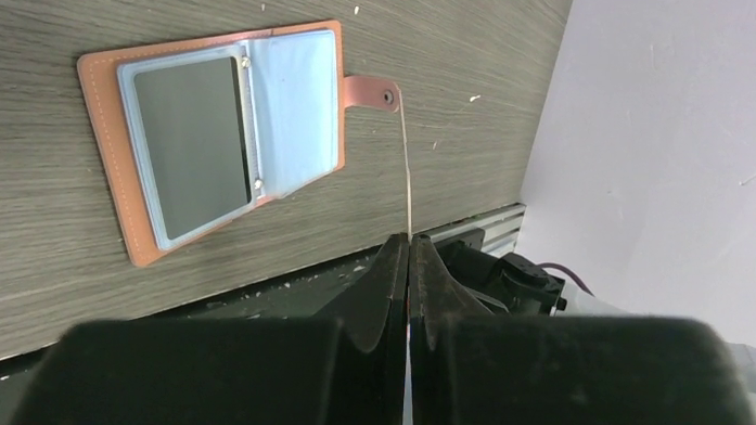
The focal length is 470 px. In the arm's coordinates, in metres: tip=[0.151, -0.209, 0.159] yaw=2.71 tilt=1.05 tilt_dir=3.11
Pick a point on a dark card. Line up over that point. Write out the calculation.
Dark card: pixel (192, 144)
Going straight down, the gripper lands at: (144, 146)
Gap right in the image: about 0.022 m
Gap up in the image: about -0.007 m
Image right, in the arm's axes = (cos(yaw), sin(yaw)) = (cos(2.71), sin(2.71)) = (-0.908, 0.418)
Image up, in the arm's axes = (-sin(yaw), cos(yaw)) = (-0.418, -0.908)
Move = gap right * image right + gap up * image up = 0.022 * (-0.908, 0.418) + (-0.007) * (-0.418, -0.908) = (-0.017, 0.016) m
Target = tip + move = (0.151, -0.209) + (-0.017, 0.016) = (0.134, -0.193) m
Length of the move = sqrt((-0.017)^2 + 0.016^2) = 0.023 m
Lined up already (within 0.02 m)? 0.023 >= 0.02, so no
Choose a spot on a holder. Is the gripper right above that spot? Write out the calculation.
Holder: pixel (294, 105)
Going straight down, the gripper lands at: (144, 146)
Gap right in the image: about 0.092 m
Gap up in the image: about -0.009 m, ignoring height (the point only appears above the landing spot because of the viewpoint)
Image right, in the arm's axes = (cos(yaw), sin(yaw)) = (cos(2.71), sin(2.71)) = (-0.908, 0.418)
Image up, in the arm's axes = (-sin(yaw), cos(yaw)) = (-0.418, -0.908)
Move = gap right * image right + gap up * image up = 0.092 * (-0.908, 0.418) + (-0.009) * (-0.418, -0.908) = (-0.080, 0.047) m
Target = tip + move = (0.151, -0.209) + (-0.080, 0.047) = (0.071, -0.162) m
Length of the move = sqrt((-0.080)^2 + 0.047^2) = 0.093 m
Lined up (within 0.02 m)? 0.093 >= 0.02, so no
